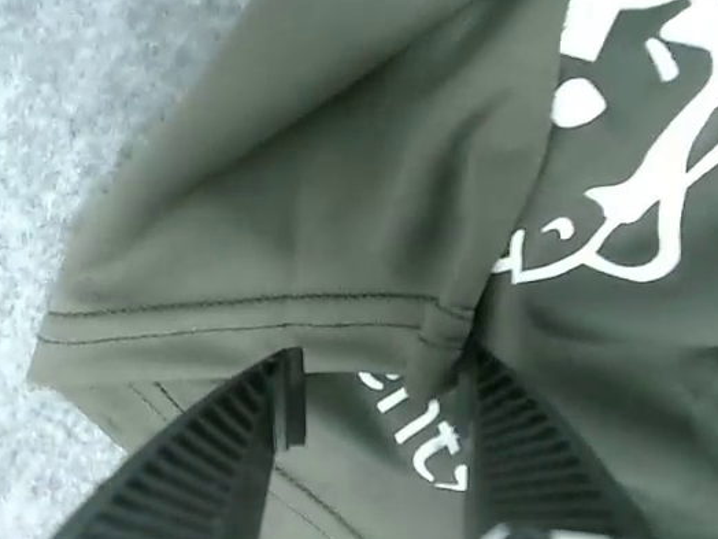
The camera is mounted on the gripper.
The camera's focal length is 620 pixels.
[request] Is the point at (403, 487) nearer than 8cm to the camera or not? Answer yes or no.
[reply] no
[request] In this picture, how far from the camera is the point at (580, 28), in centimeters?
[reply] 11.6cm
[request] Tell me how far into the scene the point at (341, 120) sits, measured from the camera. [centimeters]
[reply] 13.0cm
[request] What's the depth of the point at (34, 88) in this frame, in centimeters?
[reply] 14.9cm
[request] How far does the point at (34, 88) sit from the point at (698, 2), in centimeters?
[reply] 14.5cm
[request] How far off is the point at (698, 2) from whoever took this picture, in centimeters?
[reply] 11.6cm
